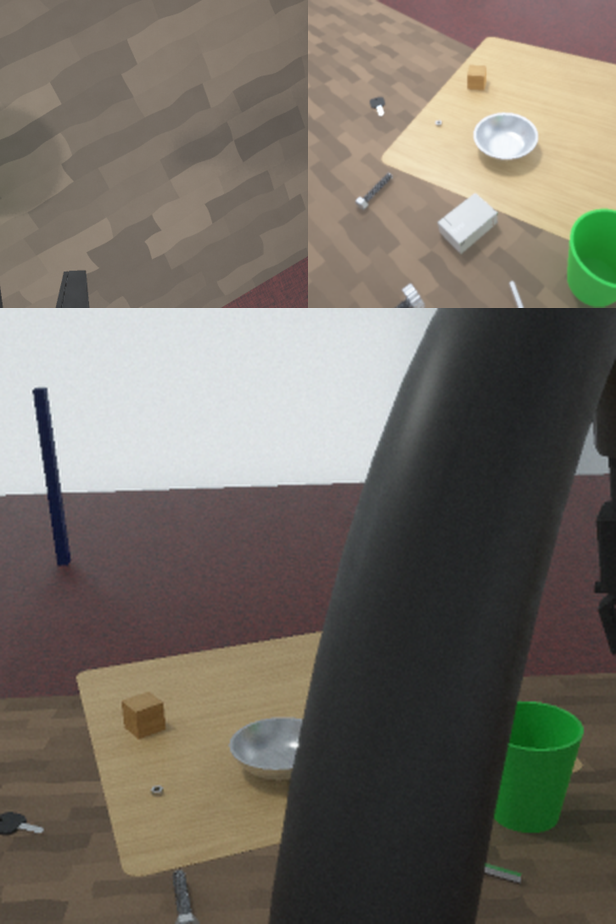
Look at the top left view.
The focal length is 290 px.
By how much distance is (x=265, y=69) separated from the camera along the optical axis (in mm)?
273

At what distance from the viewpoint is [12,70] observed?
0.204m

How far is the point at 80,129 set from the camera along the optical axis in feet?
0.748

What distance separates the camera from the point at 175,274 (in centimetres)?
28.0

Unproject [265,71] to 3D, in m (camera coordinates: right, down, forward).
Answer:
(0.094, -0.070, 0.274)

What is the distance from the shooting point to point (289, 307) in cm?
149.7

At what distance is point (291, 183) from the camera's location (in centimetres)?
30.4

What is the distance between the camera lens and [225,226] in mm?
288

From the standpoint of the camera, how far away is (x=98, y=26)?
0.220m

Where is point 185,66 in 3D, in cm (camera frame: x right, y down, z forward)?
(2.4, -7.1, 24.9)

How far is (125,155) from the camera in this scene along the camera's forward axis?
0.244 metres
